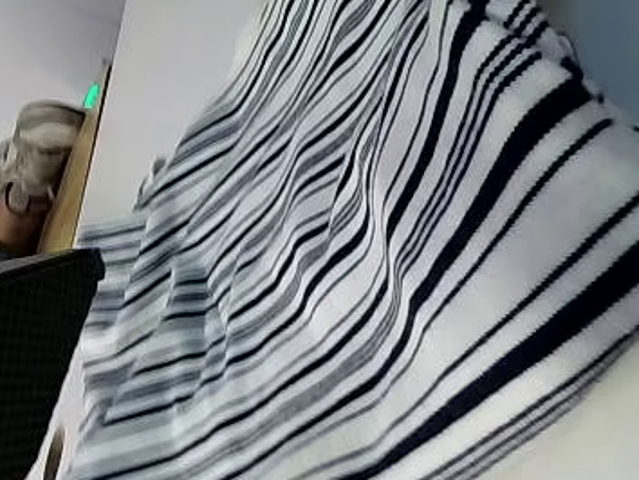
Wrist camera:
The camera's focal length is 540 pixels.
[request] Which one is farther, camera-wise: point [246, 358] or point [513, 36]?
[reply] Point [246, 358].
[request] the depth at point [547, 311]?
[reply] 89 mm.
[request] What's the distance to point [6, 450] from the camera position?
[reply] 77 mm.
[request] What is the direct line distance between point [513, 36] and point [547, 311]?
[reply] 47 mm.
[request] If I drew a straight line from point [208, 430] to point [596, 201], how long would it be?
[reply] 156 mm.
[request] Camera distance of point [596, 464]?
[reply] 94 mm.
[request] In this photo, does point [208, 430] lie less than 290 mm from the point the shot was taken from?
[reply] Yep.
